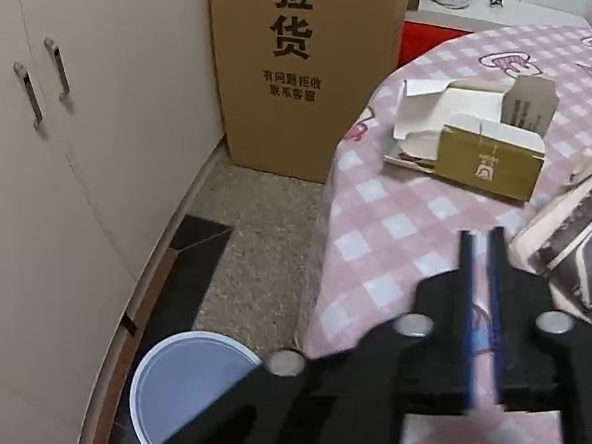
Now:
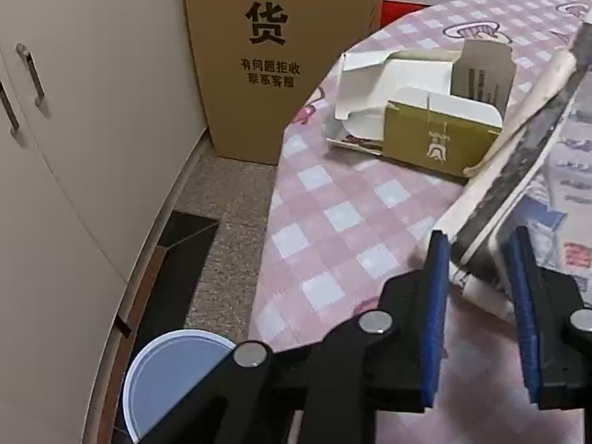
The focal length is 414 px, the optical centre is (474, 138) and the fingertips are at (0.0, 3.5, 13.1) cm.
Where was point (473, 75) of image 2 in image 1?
[518, 105]
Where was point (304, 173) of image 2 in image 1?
[362, 186]
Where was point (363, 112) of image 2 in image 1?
[420, 134]
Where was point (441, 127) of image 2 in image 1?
[491, 150]
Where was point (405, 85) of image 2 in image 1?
[460, 112]
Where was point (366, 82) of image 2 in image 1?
[425, 107]
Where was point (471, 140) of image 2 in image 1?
[518, 164]
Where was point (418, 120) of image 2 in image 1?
[470, 143]
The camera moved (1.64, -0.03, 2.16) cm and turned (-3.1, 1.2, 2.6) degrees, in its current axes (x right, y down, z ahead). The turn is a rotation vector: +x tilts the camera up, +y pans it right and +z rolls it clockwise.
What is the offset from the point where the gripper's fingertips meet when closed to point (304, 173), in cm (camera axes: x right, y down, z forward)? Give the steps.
In image 1: (362, 186)
Lens distortion: too large to triangulate
Depth by eye ≈ 16.2 cm
Right of the camera ≈ -7.1 cm
Down from the camera ≈ 1.5 cm
Offset = (right, down, depth) - fingertips = (-7.1, 1.5, 16.2) - (0.0, 3.5, 13.1) = (-7.1, -2.0, 3.1) cm
Between the fingers? no
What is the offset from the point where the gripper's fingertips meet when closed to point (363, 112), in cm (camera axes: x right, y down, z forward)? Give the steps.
In image 1: (420, 134)
Lens distortion: small
Corrected for the turn = (420, 134) rotated by (3.1, -1.2, -2.6) degrees = (410, 114)
Disparity in x = 410 - 363 = 47 px
Pixels from centre = 410 - 474 = -64 px
Depth = (focal length × move right - pixels from centre × move ahead) / disparity = (414 × 1.64 - (-64) × 2.16) / 47 = (678.96 - (-138.24)) / 47 = 817.2 / 47 = 17.4 cm
Right of the camera = (x - centre x) × depth / focal length = (363 - 474) × 17.4 / 414 = -4.7 cm
Down from the camera = (y - centre y) × depth / focal length = (112 - 138) × 17.4 / 414 = -1.1 cm
Offset = (right, down, depth) - fingertips = (-4.7, -1.1, 17.4) - (0.0, 3.5, 13.1) = (-4.7, -4.6, 4.3) cm
Between the fingers? no
